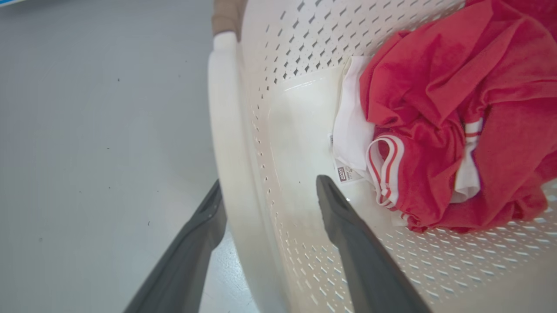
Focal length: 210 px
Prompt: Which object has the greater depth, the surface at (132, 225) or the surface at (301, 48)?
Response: As for the surface at (132, 225) and the surface at (301, 48), the farther away is the surface at (132, 225).

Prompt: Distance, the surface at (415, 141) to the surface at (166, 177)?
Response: Measured in 3D, the distance from the surface at (415, 141) to the surface at (166, 177) is 24.6 centimetres.

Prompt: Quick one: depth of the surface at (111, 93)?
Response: The z-distance from the camera to the surface at (111, 93) is 20.9 centimetres.

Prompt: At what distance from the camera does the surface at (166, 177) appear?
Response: Relative to the camera, the surface at (166, 177) sits at a depth of 21.7 centimetres.

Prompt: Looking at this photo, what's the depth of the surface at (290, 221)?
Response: The surface at (290, 221) is at a depth of 21.4 centimetres.

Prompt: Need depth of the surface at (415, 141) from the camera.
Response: Relative to the camera, the surface at (415, 141) sits at a depth of 19.6 centimetres.

